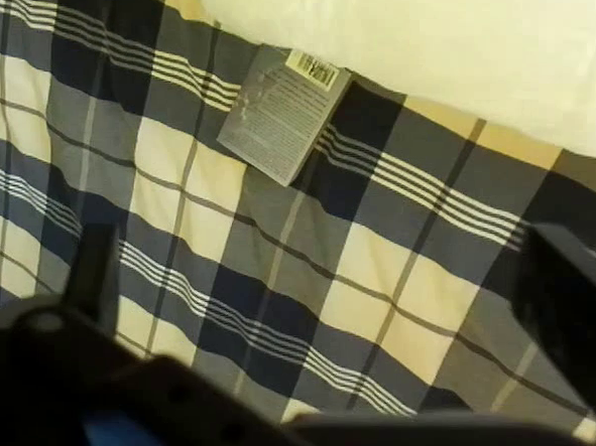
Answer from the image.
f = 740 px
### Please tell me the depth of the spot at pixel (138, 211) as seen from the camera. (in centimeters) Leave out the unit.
102.1

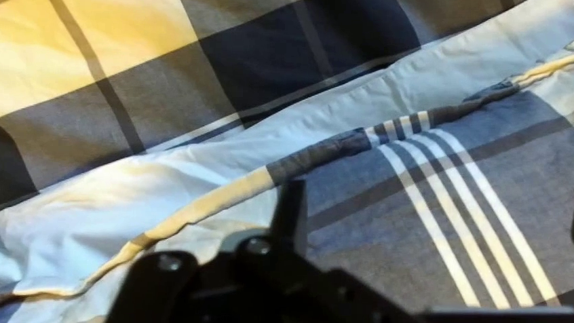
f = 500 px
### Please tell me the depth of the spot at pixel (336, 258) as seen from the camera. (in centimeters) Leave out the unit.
23.0

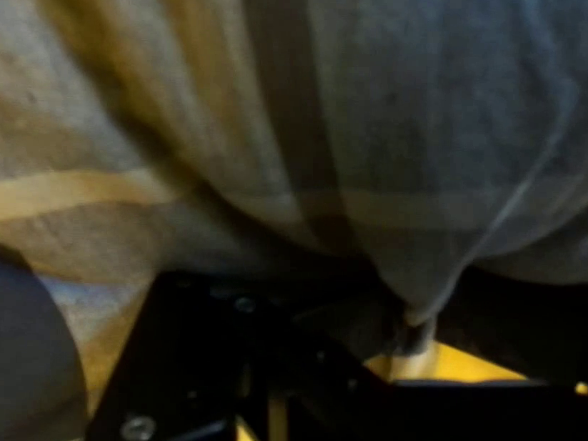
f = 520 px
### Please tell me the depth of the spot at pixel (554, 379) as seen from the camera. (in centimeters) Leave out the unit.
8.7

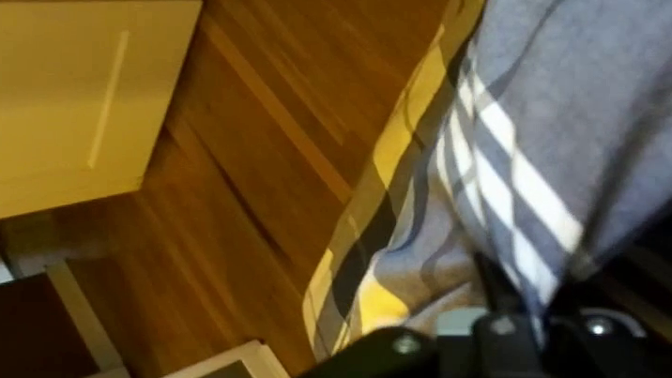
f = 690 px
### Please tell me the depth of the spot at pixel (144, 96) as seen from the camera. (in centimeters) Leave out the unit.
214.8

